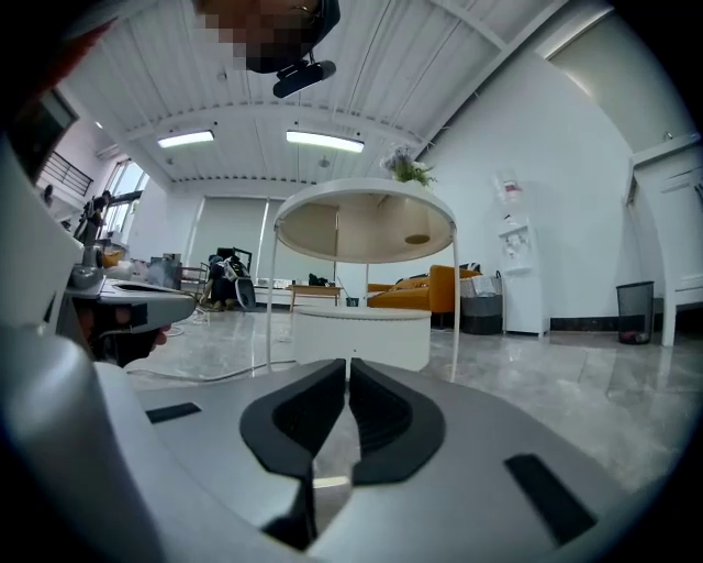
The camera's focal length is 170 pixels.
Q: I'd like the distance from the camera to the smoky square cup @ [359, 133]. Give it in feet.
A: No smoky square cup visible
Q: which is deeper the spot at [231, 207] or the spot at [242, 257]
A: The spot at [231, 207]
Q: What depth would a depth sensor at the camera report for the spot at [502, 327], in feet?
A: Approx. 3.1 feet
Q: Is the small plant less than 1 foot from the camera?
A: No
